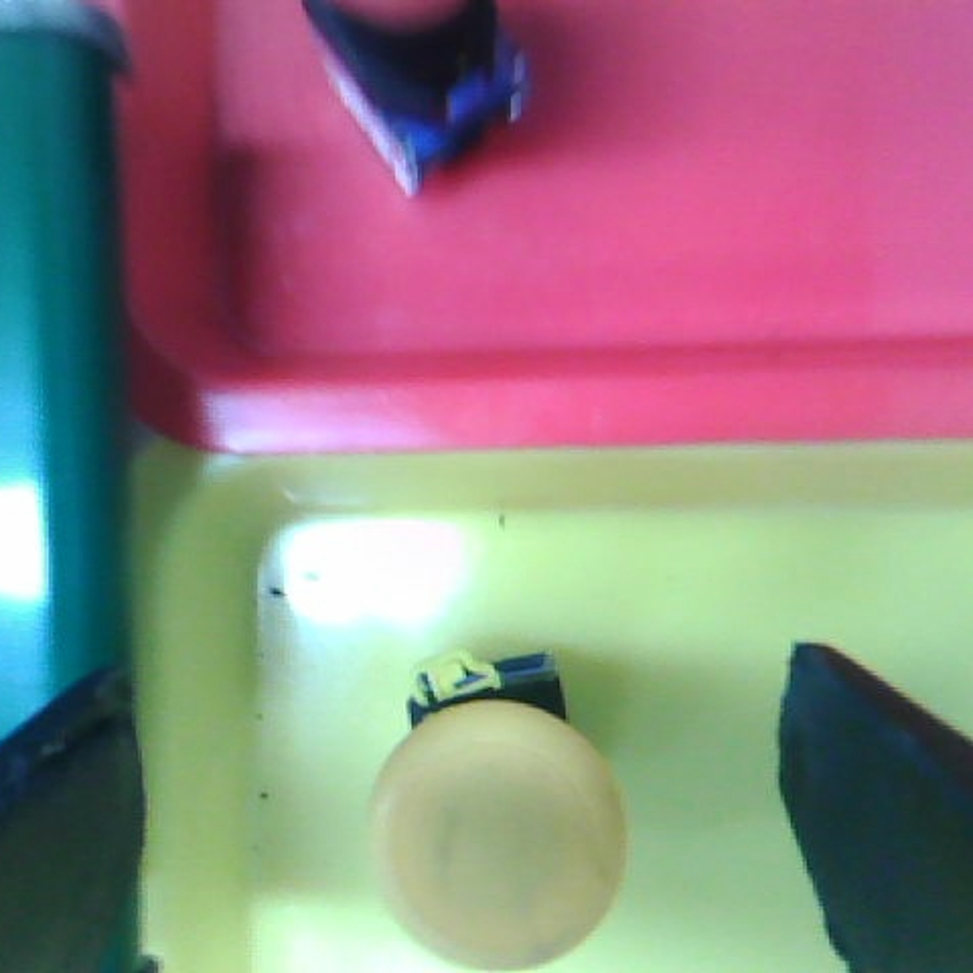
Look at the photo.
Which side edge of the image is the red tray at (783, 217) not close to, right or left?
Left

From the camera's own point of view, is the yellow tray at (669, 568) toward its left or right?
Right

